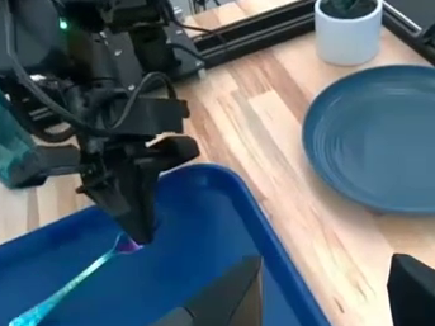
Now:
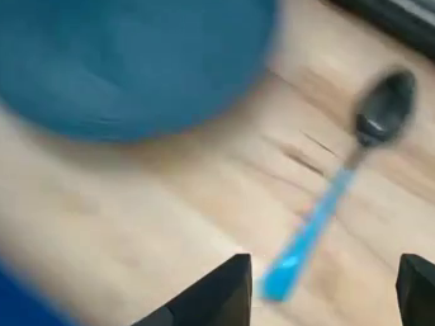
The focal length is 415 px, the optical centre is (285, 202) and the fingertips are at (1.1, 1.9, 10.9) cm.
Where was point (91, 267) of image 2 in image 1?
[331, 279]
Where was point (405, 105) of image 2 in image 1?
out of view
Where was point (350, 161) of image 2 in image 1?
out of view
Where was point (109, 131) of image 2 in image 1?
[368, 200]
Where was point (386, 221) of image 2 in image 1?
out of view
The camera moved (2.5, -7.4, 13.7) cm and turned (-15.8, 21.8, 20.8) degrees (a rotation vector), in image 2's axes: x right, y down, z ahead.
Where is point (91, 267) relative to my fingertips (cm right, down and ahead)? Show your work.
Same point in image 1: (331, 279)
Lens distortion: small
With the camera's turn undone = (331, 279) rotated by (15.8, -21.8, -20.8) degrees = (177, 173)
Shift in y = 173 - 267 = -94 px
Pixels from centre = 173 - 202 = -29 px
Depth = (focal length * move down - pixels from centre * move ahead) / shift = (415 * (-7.4) - (-29) * 13.7) / (-94) = (-3071 - (-397.3)) / (-94) = -2673.7 / (-94) = 28.4 cm
Right of the camera = (x - centre x) * depth / focal length = (91 - 285) * 28.4 / 415 = -13.3 cm
Down from the camera = (y - centre y) * depth / focal length = (267 - 202) * 28.4 / 415 = 4.4 cm
From the fingertips = (right, down, depth) - fingertips = (-13.3, 4.4, 28.4) - (1.1, 1.9, 10.9) = (-14.4, 2.5, 17.5) cm
Would closing now pinch that exact spot? no
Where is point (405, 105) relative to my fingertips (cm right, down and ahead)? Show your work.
Same point in image 1: out of view, so can't triangulate
Estimated depth ≈ 31.5 cm
Right of the camera = (x - centre x) * depth / focal length = (405 - 285) * 31.5 / 415 = 9.1 cm
Down from the camera = (y - centre y) * depth / focal length = (105 - 202) * 31.5 / 415 = -7.4 cm
From the fingertips = (right, down, depth) - fingertips = (9.1, -7.4, 31.5) - (1.1, 1.9, 10.9) = (8.0, -9.3, 20.6) cm
Would closing now pinch that exact spot? no
